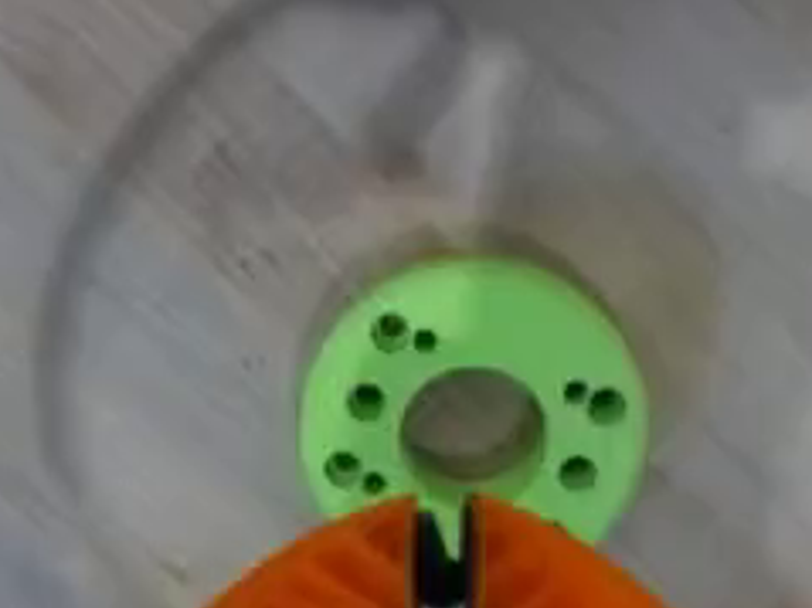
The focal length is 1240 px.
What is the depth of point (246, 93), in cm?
30.5
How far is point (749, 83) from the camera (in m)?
0.303
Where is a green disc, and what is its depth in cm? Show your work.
Location: (467, 314)
Edge pixels: (304, 402), (647, 402)
Span in the image = 647 - 304 = 343 px
Actual span ≈ 8.7 cm
Depth = focal length × actual span / span in the image = 1240 × 8.7 / 343 = 31.5 cm
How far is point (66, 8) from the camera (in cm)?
29.8
